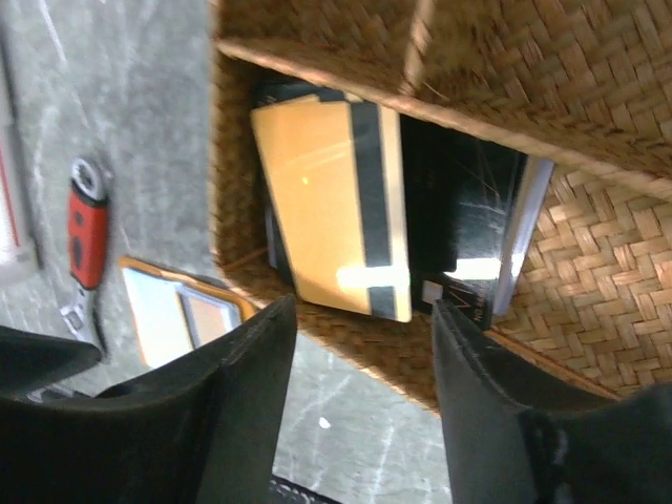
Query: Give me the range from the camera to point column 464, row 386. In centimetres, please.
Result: 9.0 centimetres
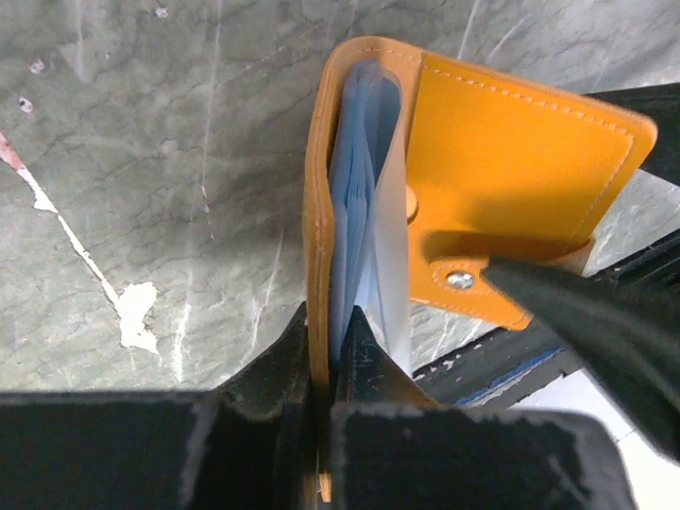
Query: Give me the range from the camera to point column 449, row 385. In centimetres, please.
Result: 29.3 centimetres
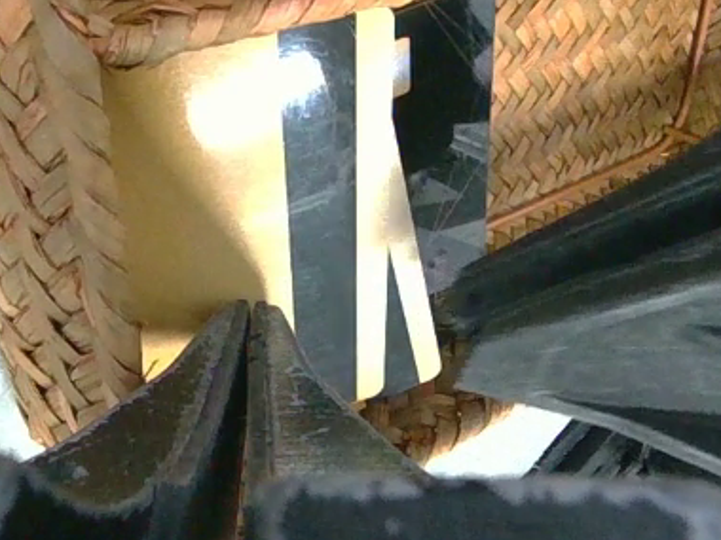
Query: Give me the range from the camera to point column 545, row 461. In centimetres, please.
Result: 36.9 centimetres
